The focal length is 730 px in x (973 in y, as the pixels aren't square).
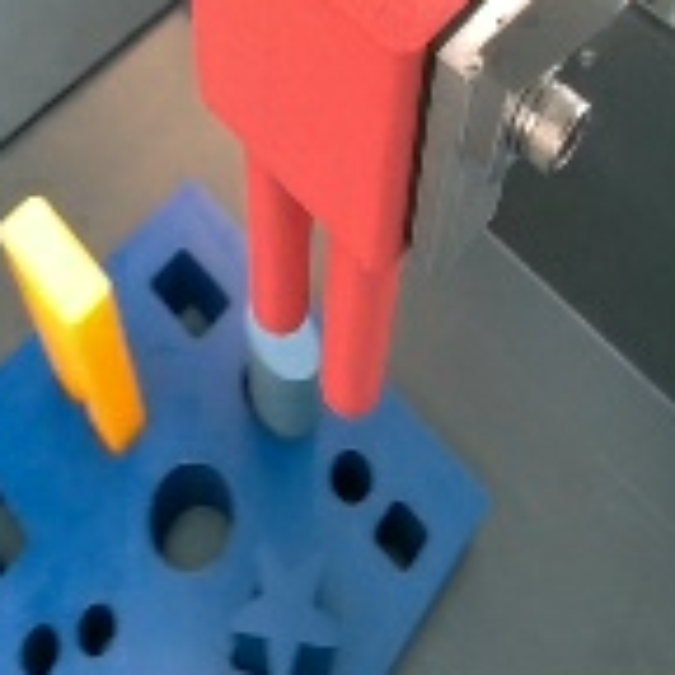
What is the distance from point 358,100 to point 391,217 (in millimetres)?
20

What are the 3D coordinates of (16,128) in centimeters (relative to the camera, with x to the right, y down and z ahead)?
(-23.2, -11.3, 50.8)

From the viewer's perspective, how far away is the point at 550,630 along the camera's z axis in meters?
0.41

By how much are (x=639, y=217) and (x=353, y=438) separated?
0.20m

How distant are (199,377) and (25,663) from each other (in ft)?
0.43

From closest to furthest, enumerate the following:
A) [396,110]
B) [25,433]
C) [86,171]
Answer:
[396,110] < [25,433] < [86,171]

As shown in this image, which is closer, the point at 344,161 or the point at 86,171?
the point at 344,161

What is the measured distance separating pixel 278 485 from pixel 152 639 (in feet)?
0.27

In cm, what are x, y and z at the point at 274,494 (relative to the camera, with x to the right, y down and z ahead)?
(-3.2, 5.9, 37.7)

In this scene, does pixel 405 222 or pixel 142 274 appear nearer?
pixel 405 222

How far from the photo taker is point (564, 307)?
490 mm

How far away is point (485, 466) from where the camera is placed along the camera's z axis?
1.460 feet

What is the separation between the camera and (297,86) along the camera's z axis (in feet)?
0.41

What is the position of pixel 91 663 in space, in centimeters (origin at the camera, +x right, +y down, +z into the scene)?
(-11.4, 11.2, 34.1)

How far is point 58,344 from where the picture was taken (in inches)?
13.11

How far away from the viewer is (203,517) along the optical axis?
415 millimetres

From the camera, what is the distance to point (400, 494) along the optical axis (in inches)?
15.04

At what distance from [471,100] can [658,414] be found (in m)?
0.41

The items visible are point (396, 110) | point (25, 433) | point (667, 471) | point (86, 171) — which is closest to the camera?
point (396, 110)

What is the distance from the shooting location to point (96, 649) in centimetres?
37.1

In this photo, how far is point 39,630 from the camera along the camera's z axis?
13.76 inches

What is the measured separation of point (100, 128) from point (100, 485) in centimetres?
23.1

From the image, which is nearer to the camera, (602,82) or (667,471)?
(602,82)
